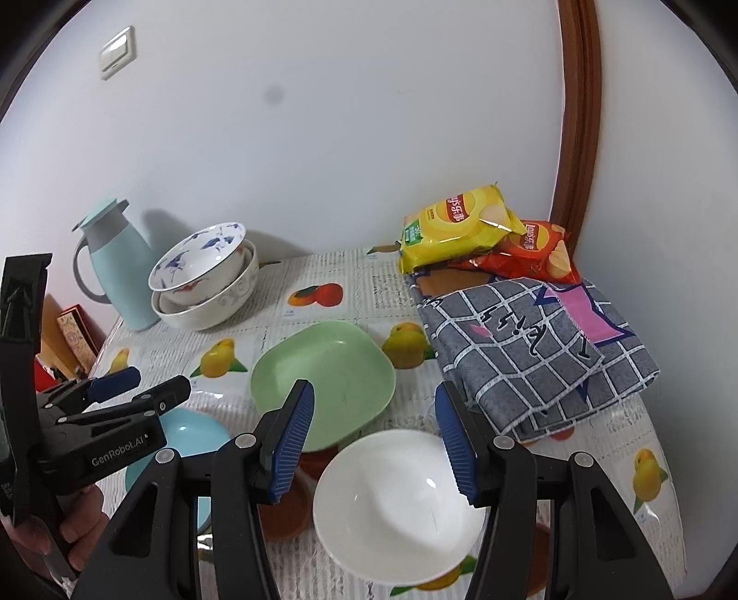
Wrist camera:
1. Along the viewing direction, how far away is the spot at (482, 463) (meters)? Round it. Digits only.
0.07
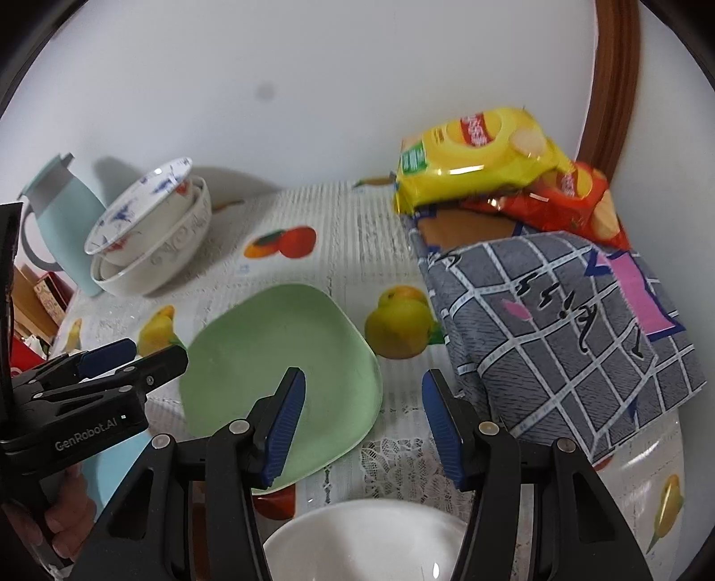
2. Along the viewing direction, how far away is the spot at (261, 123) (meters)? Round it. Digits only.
0.29
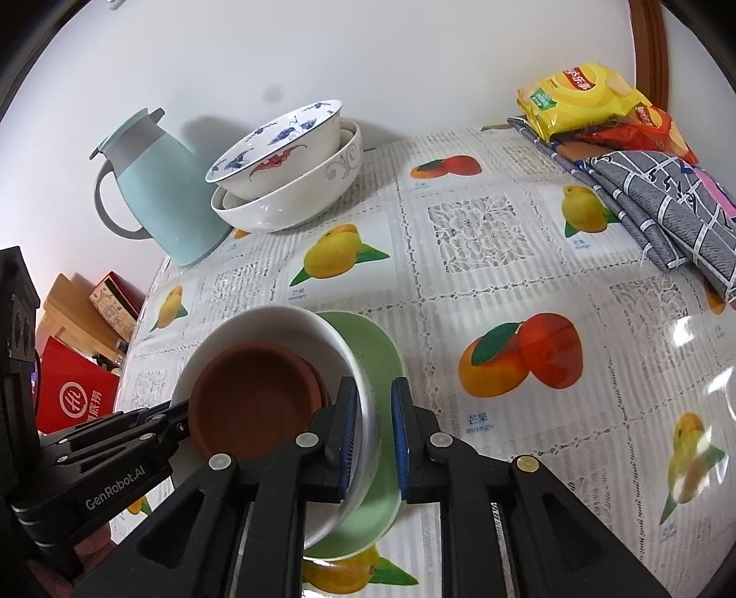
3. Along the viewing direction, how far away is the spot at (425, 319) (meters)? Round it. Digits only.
0.19
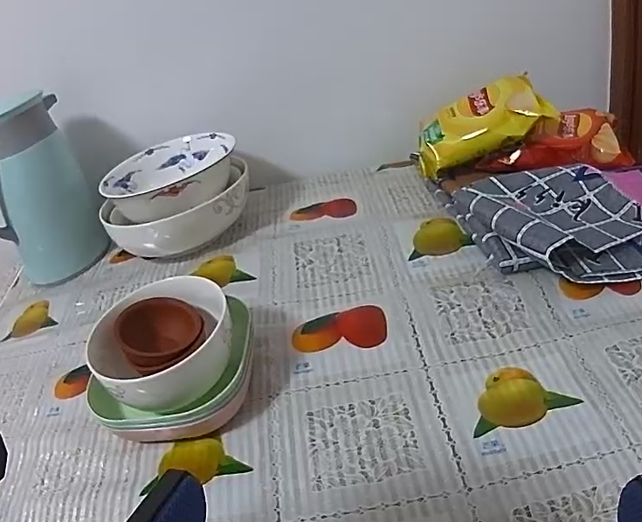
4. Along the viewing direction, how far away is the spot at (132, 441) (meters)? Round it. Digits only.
0.41
